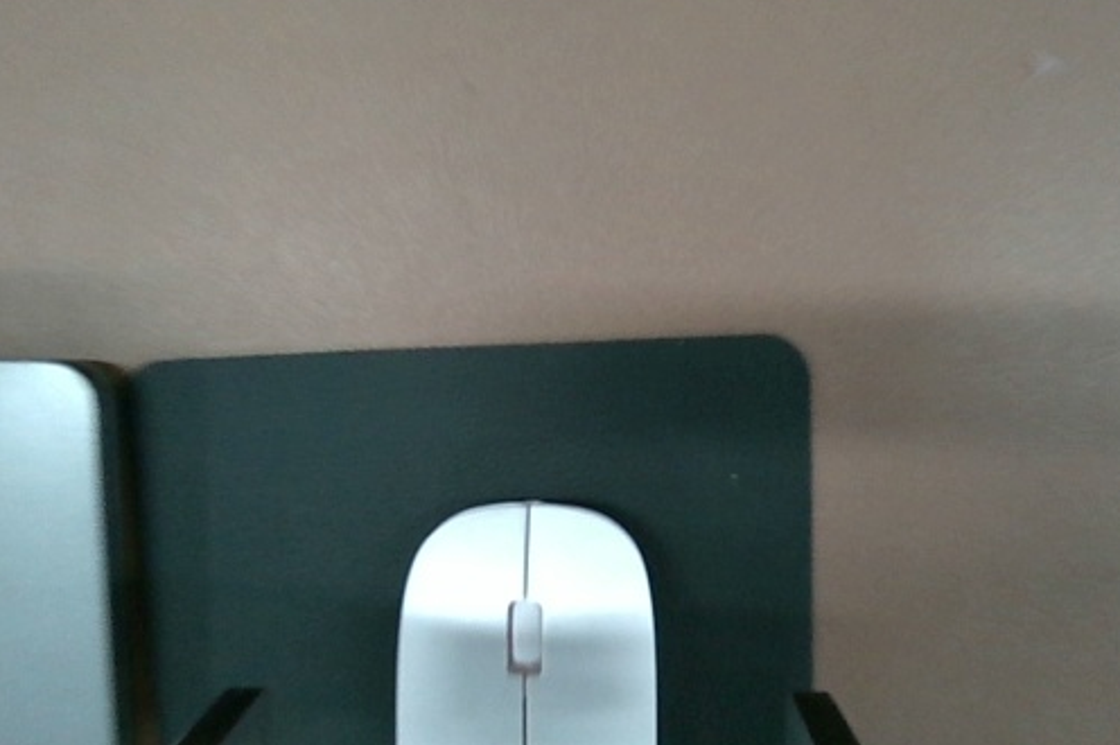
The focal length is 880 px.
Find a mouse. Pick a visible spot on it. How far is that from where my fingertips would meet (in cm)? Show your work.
Where the fingertips would meet: pixel (528, 740), depth ~ 16.4 cm
Mouse: pixel (527, 626), depth ~ 19.3 cm
Ahead = object depth - fingertip depth = 19.3 - 16.4 = 2.9 cm
Right of the fingertips ~ -0.2 cm
Down from the fingertips ~ -1.4 cm
Straight-line distance = sqrt(ahead**2 + right**2 + down**2) = sqrt(2.9**2 + (-0.2)**2 + (-1.4)**2) = 3.2 cm
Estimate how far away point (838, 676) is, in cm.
20.8
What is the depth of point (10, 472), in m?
0.196
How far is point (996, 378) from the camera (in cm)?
20.0
